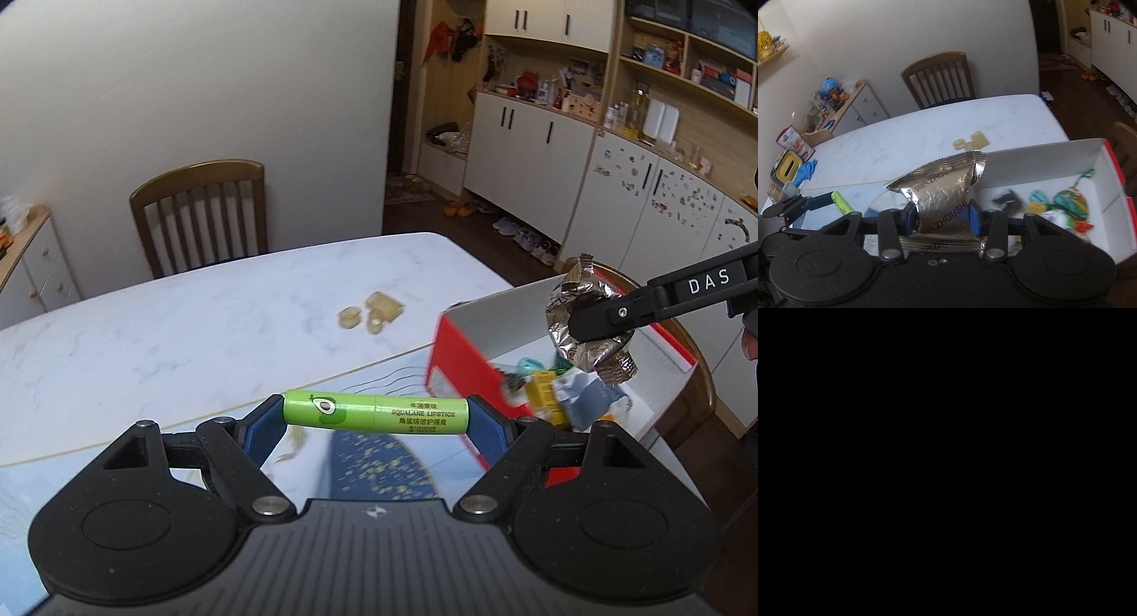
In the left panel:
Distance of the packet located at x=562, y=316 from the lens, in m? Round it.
Close to 0.18 m.
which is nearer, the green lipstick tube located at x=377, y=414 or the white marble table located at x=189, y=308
The green lipstick tube is the nearer one.
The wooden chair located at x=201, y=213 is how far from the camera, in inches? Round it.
Looks like 41 in.
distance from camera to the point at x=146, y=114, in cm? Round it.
Maybe 78 cm.
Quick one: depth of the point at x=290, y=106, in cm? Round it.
It's about 101 cm away.
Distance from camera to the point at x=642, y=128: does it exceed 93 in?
no
